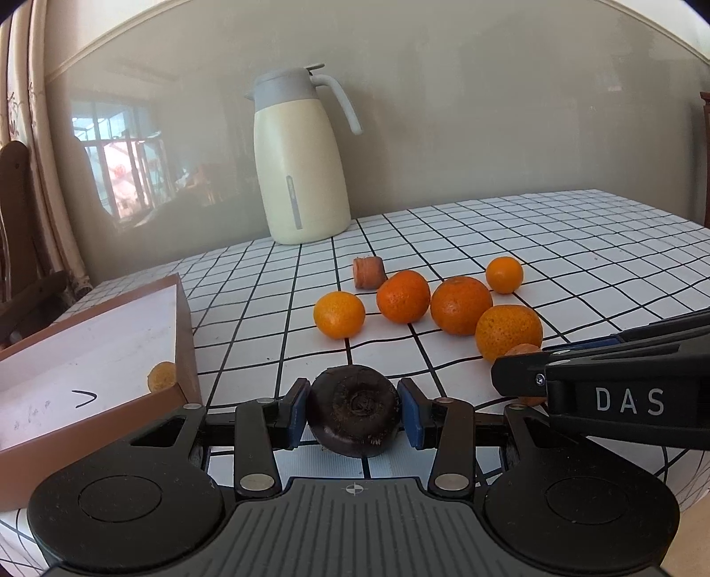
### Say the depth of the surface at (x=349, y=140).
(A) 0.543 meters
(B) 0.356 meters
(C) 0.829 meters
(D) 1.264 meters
(A)

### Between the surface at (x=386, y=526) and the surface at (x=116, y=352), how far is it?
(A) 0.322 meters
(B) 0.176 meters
(A)

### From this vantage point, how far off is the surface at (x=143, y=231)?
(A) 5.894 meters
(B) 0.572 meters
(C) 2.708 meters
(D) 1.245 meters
(B)

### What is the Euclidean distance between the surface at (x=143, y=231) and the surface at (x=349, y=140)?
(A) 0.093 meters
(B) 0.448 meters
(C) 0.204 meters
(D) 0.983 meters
(B)

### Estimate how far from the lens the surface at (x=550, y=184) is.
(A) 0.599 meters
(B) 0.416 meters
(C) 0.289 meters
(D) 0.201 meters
(A)

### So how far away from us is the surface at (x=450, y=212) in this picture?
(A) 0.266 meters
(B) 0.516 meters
(B)

